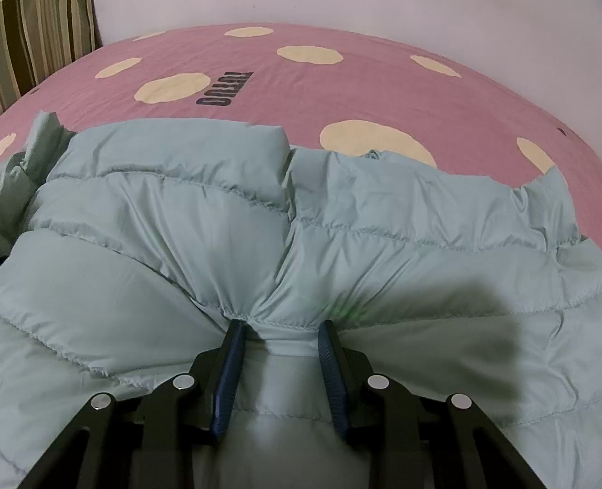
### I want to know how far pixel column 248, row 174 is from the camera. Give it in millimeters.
132

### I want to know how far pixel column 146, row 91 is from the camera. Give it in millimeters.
293

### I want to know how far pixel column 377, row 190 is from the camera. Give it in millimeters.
147

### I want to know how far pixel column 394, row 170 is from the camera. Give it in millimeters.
157

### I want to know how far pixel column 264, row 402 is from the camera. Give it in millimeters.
96

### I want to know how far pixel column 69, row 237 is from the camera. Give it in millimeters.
109

